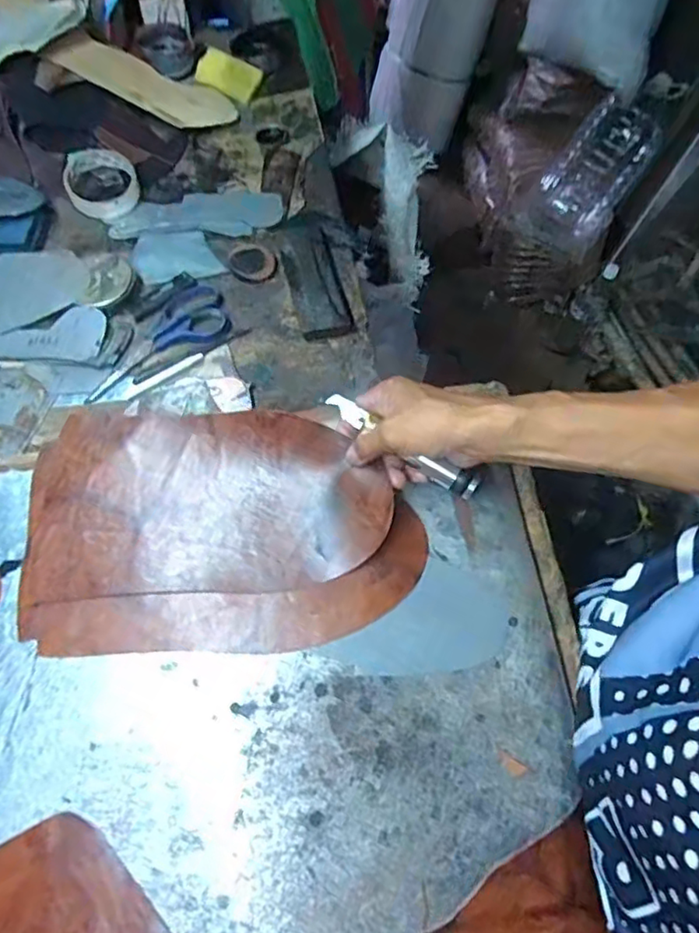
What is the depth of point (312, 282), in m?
0.67
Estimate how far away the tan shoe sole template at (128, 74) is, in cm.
81.7
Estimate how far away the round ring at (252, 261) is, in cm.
68.9
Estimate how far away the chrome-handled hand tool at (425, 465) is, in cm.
50.3
